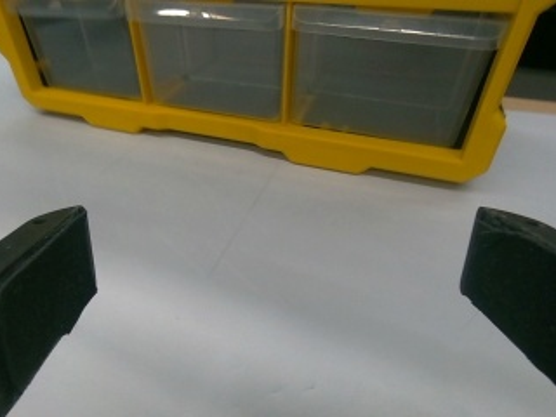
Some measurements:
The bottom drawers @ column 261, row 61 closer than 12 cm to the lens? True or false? false
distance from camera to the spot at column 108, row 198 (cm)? around 24.8 cm
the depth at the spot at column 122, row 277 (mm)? around 196 mm
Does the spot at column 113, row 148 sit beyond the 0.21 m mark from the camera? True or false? true
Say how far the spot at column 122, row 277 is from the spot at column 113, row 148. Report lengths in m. around 0.146 m
